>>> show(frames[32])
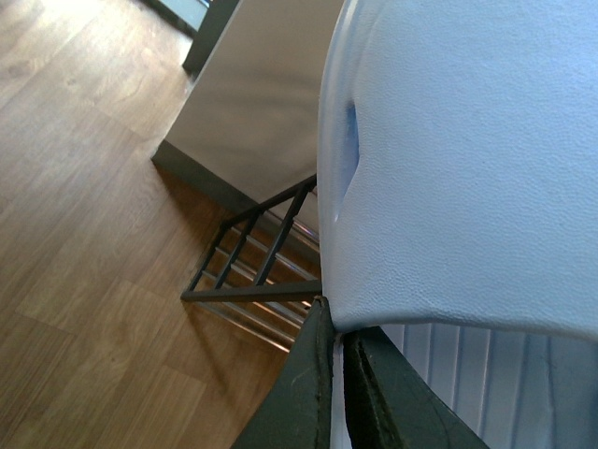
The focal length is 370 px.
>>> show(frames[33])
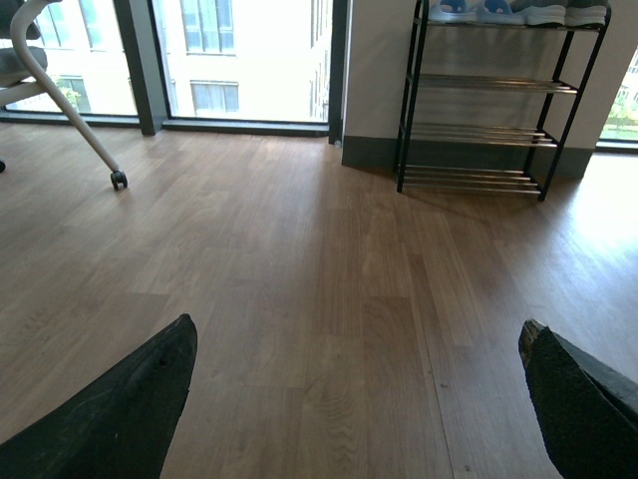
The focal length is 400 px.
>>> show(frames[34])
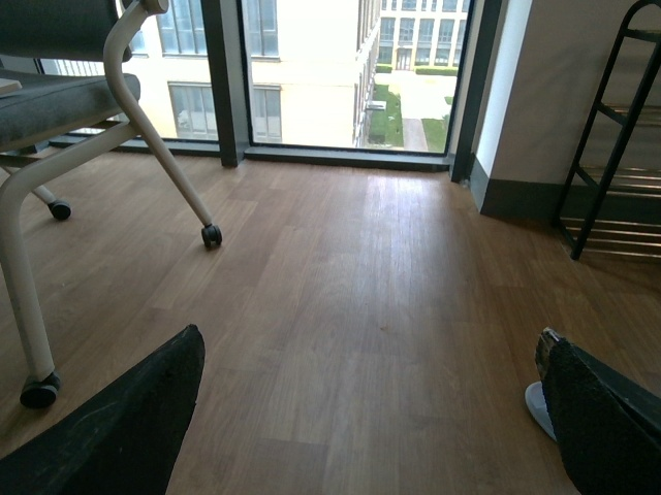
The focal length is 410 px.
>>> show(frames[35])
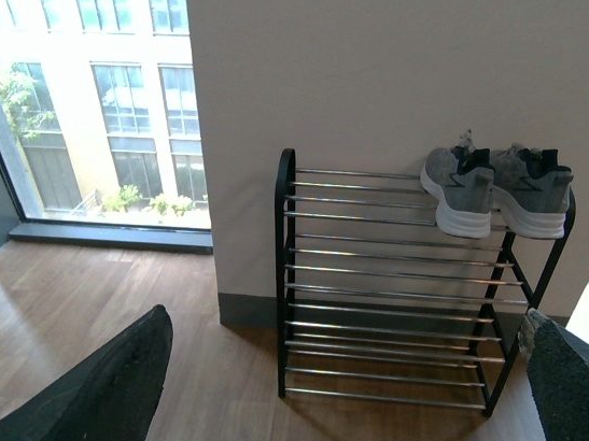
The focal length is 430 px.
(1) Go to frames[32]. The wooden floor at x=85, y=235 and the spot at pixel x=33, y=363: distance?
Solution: 221 mm
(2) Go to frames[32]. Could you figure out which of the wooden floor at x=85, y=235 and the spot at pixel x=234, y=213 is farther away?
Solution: The spot at pixel x=234, y=213
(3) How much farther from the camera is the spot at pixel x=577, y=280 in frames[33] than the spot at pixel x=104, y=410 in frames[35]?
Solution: 849 mm
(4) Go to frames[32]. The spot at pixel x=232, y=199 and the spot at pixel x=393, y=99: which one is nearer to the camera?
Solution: The spot at pixel x=393, y=99
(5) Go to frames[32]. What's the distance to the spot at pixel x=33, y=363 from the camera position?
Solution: 598 mm
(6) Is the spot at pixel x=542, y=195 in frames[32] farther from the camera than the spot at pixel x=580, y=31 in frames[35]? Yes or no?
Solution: No
